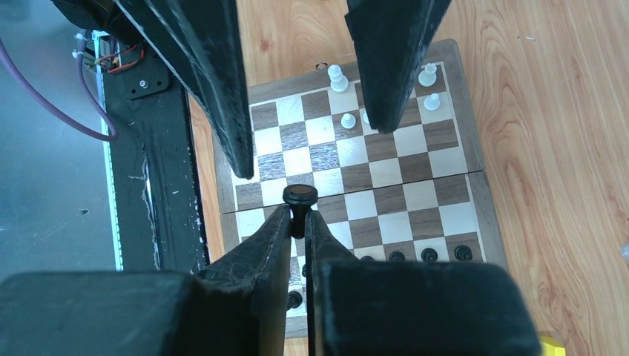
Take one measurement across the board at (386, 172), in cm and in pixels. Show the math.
True span ≈ 28.6 cm
Edges: (221, 209), (481, 152)
Apparent span = sqrt((481 - 221)^2 + (209 - 152)^2) = 266 px
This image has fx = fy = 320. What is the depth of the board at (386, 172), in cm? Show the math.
Depth = focal length * true span / apparent span = 320 * 28.6 / 266 = 34.4 cm
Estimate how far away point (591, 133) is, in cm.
32.1
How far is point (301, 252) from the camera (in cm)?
34.6
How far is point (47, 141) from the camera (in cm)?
46.2
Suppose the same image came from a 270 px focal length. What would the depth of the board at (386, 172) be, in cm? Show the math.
Depth = focal length * true span / apparent span = 270 * 28.6 / 266 = 29.0 cm
